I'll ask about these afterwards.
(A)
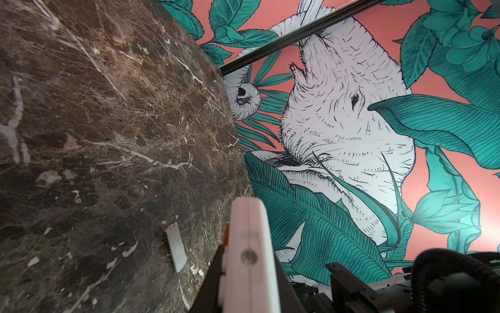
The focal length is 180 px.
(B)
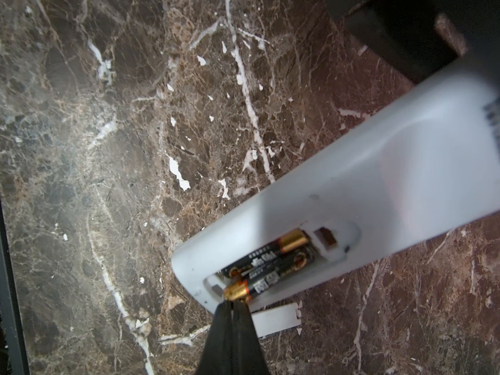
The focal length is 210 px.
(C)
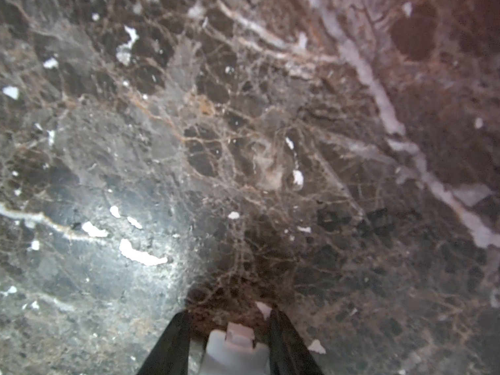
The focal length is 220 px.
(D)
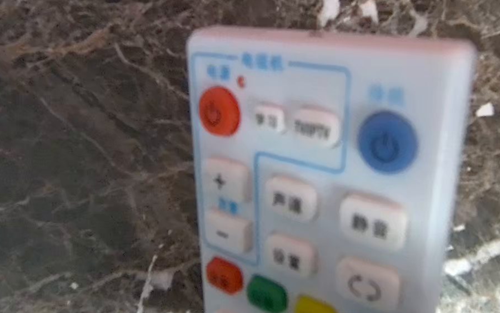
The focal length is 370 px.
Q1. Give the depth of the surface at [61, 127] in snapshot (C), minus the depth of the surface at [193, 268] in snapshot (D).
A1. -5.0 cm

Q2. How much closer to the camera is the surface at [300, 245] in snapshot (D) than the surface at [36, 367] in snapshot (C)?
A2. 2.7 cm

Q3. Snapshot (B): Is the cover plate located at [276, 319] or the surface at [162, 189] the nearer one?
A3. The surface at [162, 189]

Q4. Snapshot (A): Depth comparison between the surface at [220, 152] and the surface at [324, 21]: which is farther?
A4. The surface at [324, 21]

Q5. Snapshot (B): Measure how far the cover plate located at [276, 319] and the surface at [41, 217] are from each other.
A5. Approx. 23.0 cm

